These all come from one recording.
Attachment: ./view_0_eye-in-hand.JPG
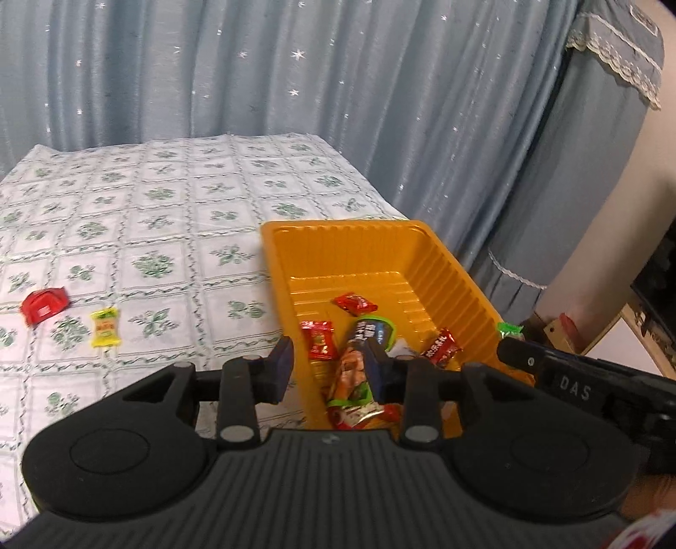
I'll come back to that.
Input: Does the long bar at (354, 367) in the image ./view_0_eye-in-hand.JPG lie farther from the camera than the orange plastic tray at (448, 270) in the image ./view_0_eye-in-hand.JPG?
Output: no
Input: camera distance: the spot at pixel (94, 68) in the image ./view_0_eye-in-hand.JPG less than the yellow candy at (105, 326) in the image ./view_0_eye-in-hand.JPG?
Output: no
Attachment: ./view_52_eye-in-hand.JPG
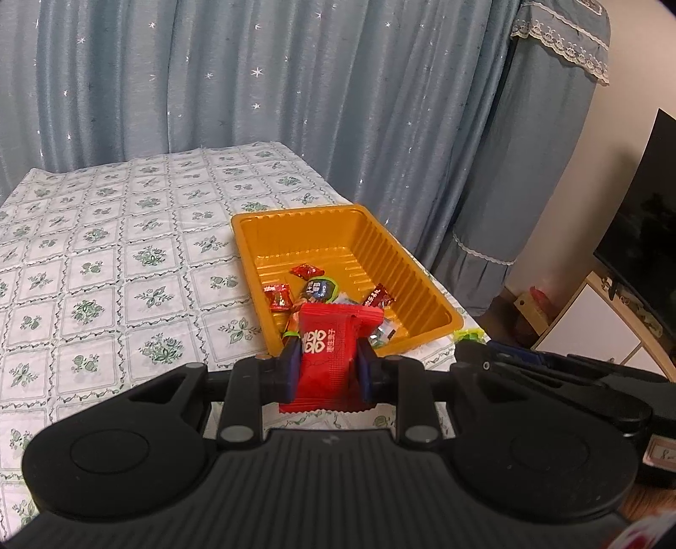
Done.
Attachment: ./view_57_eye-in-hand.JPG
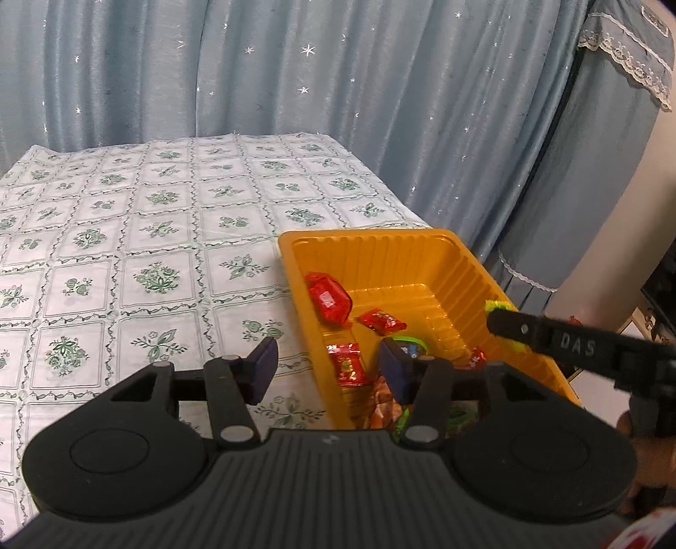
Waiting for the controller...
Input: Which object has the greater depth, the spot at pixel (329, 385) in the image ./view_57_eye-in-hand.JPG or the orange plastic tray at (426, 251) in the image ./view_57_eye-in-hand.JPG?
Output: the orange plastic tray at (426, 251) in the image ./view_57_eye-in-hand.JPG
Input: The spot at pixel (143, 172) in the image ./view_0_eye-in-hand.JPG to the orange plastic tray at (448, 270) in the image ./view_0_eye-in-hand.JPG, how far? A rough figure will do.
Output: ~0.53 meters
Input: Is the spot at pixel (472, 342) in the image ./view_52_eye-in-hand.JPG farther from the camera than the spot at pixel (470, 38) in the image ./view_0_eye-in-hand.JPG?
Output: no
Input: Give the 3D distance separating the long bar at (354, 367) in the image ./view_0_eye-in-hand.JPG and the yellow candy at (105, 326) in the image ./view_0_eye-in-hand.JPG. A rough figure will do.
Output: ~0.25 meters
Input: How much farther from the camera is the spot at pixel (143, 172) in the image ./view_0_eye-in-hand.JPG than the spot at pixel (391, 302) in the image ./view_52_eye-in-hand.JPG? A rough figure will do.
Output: 0.07 meters
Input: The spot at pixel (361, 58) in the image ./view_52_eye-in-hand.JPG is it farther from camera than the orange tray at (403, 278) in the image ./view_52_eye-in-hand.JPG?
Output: yes
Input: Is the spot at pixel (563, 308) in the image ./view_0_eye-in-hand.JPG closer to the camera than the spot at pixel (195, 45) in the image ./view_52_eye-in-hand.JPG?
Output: no
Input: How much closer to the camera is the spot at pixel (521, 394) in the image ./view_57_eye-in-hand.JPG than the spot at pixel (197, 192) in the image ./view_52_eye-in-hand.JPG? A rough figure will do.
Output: 0.51 meters
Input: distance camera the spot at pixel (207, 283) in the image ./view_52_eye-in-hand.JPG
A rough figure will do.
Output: ~0.41 meters
